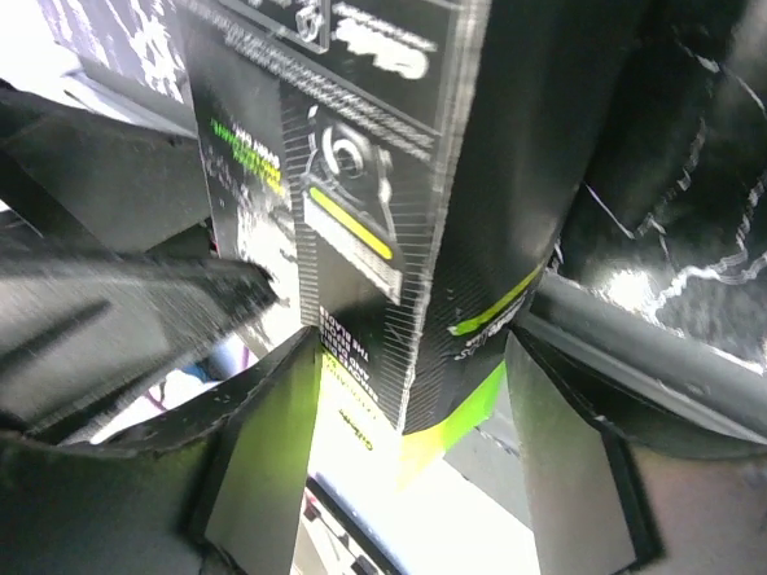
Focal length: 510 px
The camera's distance to the black-and-lime Gillette blister pack at x=402, y=108 comes out to 0.084 meters.
